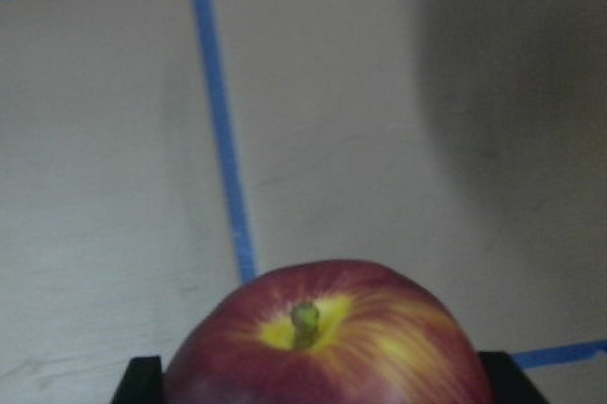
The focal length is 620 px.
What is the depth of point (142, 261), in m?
0.326
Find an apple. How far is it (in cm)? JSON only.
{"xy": [331, 364], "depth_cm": 12.9}
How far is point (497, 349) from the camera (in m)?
0.329
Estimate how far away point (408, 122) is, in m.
0.309
